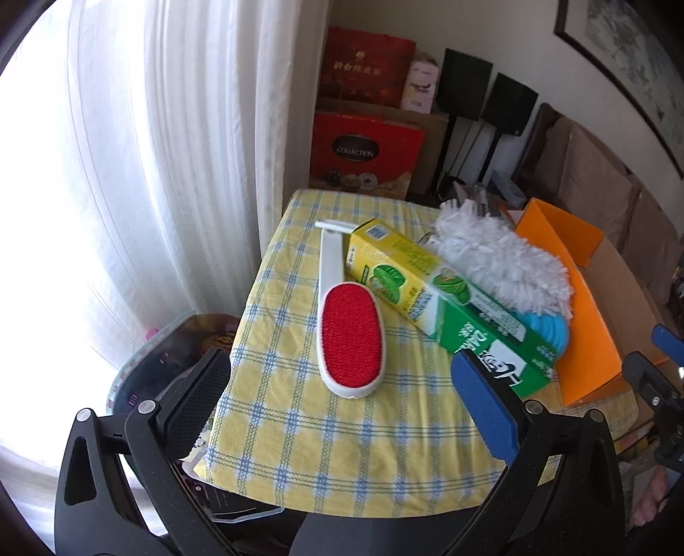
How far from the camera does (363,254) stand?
0.25 m

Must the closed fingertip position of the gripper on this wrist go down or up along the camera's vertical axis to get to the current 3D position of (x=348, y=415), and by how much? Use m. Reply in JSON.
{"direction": "down", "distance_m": 0.072}

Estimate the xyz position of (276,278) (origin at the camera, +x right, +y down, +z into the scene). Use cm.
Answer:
(-6.1, -0.1, 26.4)

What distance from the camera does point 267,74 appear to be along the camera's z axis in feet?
0.86

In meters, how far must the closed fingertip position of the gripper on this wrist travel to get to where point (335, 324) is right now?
0.09

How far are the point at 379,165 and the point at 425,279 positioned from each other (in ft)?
1.66

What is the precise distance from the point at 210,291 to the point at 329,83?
1.861 feet

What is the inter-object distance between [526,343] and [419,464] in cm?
13.4

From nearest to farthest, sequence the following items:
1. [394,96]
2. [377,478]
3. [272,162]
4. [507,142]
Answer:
[377,478]
[272,162]
[394,96]
[507,142]

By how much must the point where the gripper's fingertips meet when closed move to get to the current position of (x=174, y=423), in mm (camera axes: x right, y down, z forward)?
(-48, 8, -72)

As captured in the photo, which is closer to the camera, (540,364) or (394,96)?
(540,364)

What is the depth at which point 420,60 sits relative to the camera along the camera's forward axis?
49.0 centimetres

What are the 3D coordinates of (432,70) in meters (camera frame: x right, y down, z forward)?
(0.262, -0.569, 0.509)

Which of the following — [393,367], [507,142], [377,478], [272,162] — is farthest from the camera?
[507,142]

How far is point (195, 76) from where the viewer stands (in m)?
0.23

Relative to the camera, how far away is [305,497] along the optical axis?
0.14 meters

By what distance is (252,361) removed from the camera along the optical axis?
205mm

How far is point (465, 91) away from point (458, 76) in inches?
2.32

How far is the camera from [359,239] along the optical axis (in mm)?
244

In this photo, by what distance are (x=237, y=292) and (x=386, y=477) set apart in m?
0.47

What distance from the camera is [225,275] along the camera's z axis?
0.49 metres

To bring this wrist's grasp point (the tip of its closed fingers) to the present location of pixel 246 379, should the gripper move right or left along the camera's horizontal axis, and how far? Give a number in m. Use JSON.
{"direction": "left", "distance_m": 0.073}

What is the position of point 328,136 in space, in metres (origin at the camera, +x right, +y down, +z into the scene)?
(-0.020, -0.340, 0.558)

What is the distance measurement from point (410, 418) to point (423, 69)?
0.77 meters

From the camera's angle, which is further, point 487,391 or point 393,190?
point 393,190

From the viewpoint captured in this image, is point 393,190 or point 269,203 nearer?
point 269,203

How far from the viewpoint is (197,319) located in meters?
0.44
